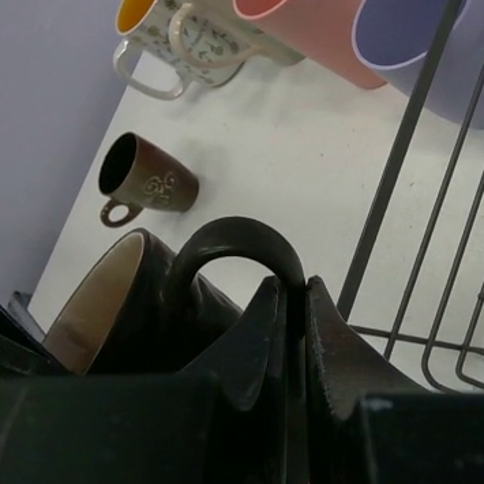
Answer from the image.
If you edit the photo so the brown cup at (139, 177) and the lavender cup at (400, 14) trade places, would the lavender cup at (400, 14) then be on the right or left of the brown cup at (139, 177)?
(A) left (B) right
A
Using the usual image convention with the origin at the top-left corner, which has a greater row index: the dark mug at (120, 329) or the lavender cup at (400, 14)?
(A) the lavender cup (B) the dark mug
B
If the image were flipped vertically, which would be further left, the brown cup at (139, 177) or the lavender cup at (400, 14)?
(A) the brown cup (B) the lavender cup
A
Is it correct to say that the dark mug sits nearer to the camera than the lavender cup at (400, 14)?
(A) no (B) yes
B
